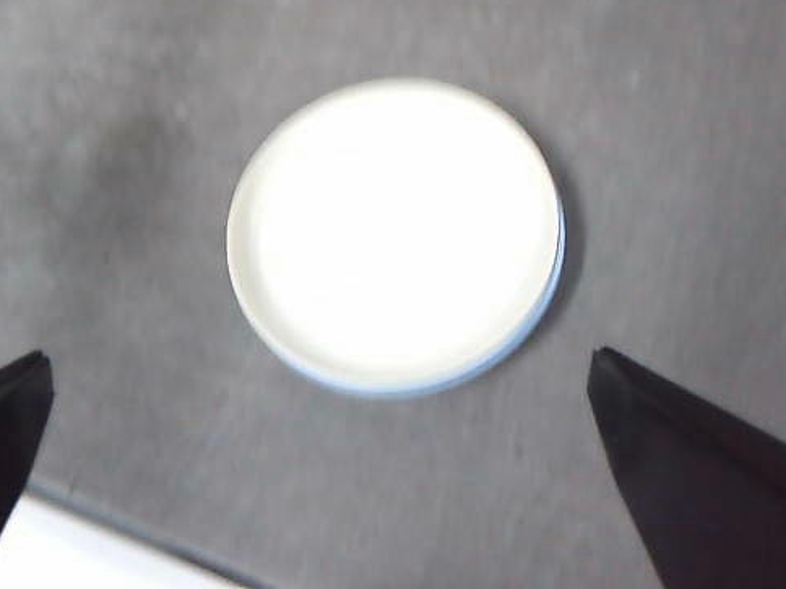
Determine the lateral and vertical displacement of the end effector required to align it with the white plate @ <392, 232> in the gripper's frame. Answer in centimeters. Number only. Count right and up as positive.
(4.7, -12.1)
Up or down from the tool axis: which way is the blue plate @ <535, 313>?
down
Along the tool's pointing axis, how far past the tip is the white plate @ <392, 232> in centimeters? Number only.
32.9
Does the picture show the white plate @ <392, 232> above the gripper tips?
yes
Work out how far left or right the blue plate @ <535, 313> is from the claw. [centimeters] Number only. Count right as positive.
11.8
